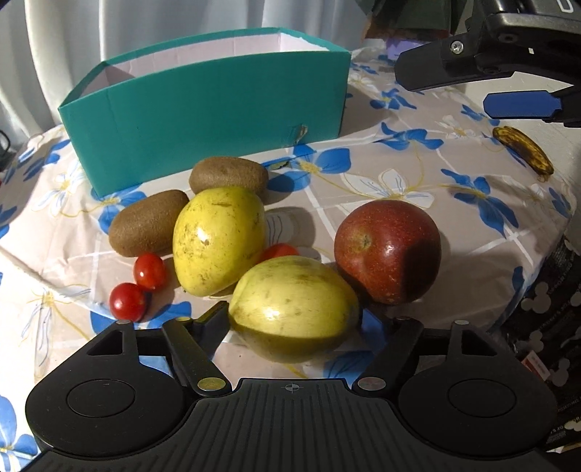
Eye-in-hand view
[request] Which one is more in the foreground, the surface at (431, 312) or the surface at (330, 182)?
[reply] surface at (431, 312)
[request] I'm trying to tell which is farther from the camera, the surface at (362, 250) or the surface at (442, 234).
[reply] surface at (442, 234)
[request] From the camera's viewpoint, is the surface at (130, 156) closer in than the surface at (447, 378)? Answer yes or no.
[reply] No.
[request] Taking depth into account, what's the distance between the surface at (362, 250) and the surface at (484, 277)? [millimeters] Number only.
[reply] 142
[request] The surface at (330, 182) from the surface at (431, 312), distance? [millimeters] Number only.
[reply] 148
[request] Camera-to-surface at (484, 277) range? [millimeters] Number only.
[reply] 192
